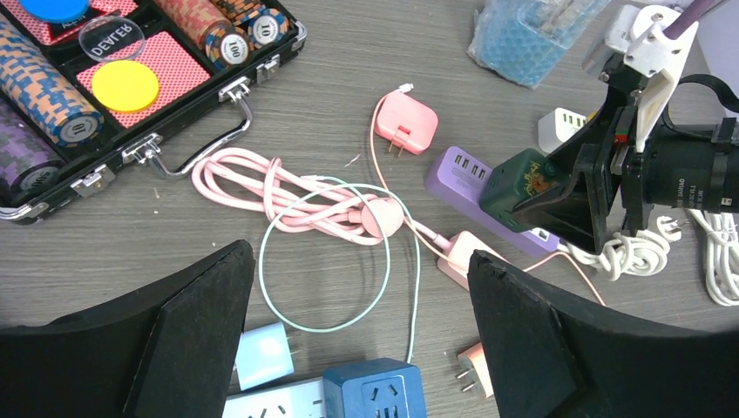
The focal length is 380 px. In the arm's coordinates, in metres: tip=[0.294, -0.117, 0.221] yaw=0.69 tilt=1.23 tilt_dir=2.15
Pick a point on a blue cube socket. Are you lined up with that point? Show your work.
Blue cube socket: at (375, 393)
Spot straight below the gripper: (294, 305)
Offset right in the image ≈ 0.048 m
Offset up in the image ≈ -0.064 m
Image right, in the arm's axes = (cos(yaw), sin(yaw)) = (cos(0.69), sin(0.69)) = (0.771, 0.637)
Image up, in the arm's axes = (-sin(yaw), cos(yaw)) = (-0.637, 0.771)
Move = offset right × image right + offset up × image up = 0.048 × (0.771, 0.637) + (-0.064) × (-0.637, 0.771) = (0.078, -0.019) m
Goal = tip + move = (0.294, -0.117) + (0.078, -0.019) = (0.372, -0.136) m
Distance to move = √(0.078² + (-0.019)²) = 0.080 m
Lined up (within 0.02 m)? 0.080 ≥ 0.02, so no
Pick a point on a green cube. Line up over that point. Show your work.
Green cube: at (521, 178)
Spot straight below the gripper: (294, 305)
Offset right in the image ≈ 0.186 m
Offset up in the image ≈ 0.109 m
Image right, in the arm's axes = (cos(yaw), sin(yaw)) = (cos(0.69), sin(0.69)) = (0.771, 0.637)
Image up, in the arm's axes = (-sin(yaw), cos(yaw)) = (-0.637, 0.771)
Move = offset right × image right + offset up × image up = 0.186 × (0.771, 0.637) + 0.109 × (-0.637, 0.771) = (0.074, 0.203) m
Goal = tip + move = (0.294, -0.117) + (0.074, 0.203) = (0.368, 0.086) m
Distance to move = √(0.074² + 0.203²) = 0.216 m
Lined up to begin with (within 0.02 m)? 0.216 ≥ 0.02, so no
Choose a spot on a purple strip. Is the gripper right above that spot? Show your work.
Purple strip: at (457, 178)
Spot straight below the gripper: (294, 305)
Offset right in the image ≈ 0.158 m
Offset up in the image ≈ 0.132 m
Image right, in the arm's axes = (cos(yaw), sin(yaw)) = (cos(0.69), sin(0.69)) = (0.771, 0.637)
Image up, in the arm's axes = (-sin(yaw), cos(yaw)) = (-0.637, 0.771)
Move = offset right × image right + offset up × image up = 0.158 × (0.771, 0.637) + 0.132 × (-0.637, 0.771) = (0.038, 0.202) m
Goal = tip + move = (0.294, -0.117) + (0.038, 0.202) = (0.332, 0.085) m
Distance to move = √(0.038² + 0.202²) = 0.206 m
Lined up (within 0.02 m)? 0.206 ≥ 0.02, so no
